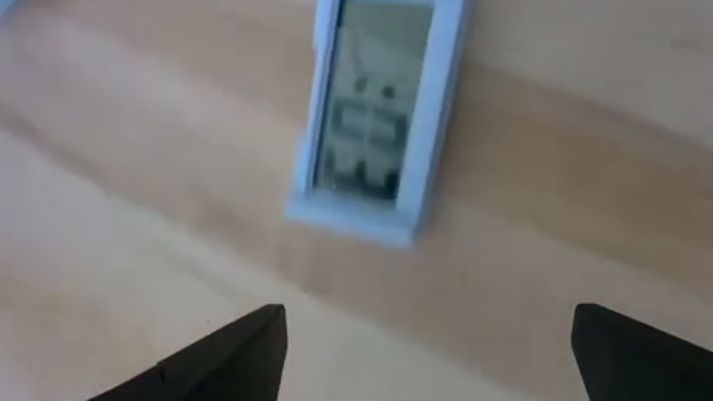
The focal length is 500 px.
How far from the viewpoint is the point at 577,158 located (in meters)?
0.111

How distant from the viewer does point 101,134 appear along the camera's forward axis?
15.2cm

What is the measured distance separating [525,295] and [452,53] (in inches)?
2.35

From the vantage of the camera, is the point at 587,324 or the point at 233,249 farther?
the point at 233,249

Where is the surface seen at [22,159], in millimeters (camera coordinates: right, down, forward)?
(-105, -13, 163)

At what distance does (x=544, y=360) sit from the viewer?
120 mm

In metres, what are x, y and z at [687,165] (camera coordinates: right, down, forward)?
(0.072, -0.008, 0.104)

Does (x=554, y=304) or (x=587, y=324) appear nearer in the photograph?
(x=587, y=324)

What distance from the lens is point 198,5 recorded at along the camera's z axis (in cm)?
13.6

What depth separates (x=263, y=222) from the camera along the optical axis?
0.140 metres

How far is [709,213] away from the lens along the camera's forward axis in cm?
10.4

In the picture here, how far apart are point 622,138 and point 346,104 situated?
0.062 m

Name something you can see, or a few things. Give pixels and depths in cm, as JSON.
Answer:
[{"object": "grey screen", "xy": [375, 114], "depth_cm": 11.3}]

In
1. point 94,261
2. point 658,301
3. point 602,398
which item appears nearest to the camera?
point 602,398

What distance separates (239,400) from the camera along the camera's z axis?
80 mm

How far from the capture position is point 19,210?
0.550 ft

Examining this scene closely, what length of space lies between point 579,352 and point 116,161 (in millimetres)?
135
